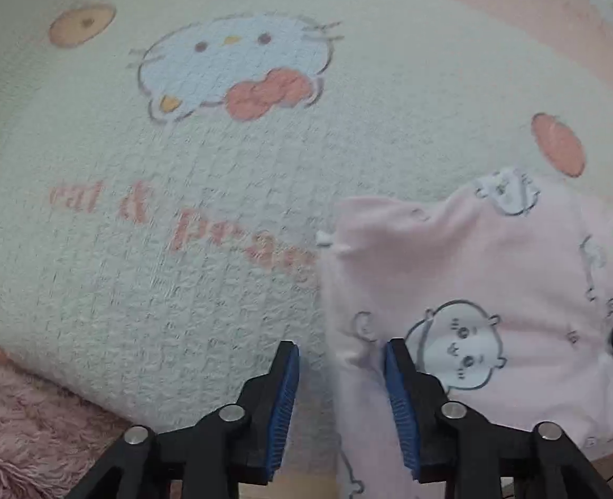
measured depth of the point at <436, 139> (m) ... 0.16
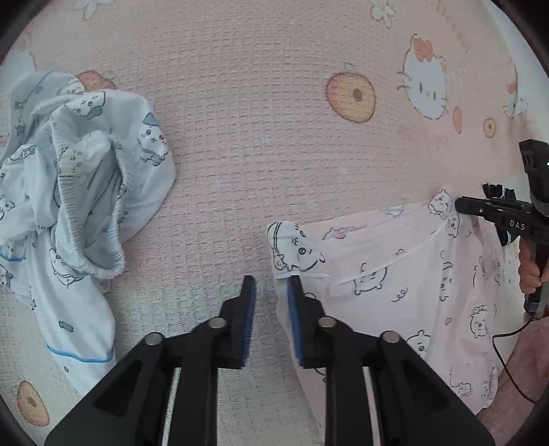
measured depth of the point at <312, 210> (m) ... 0.16
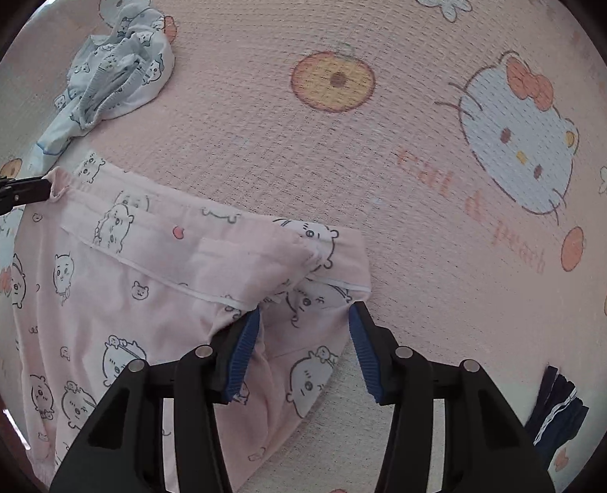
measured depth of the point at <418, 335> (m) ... 0.16
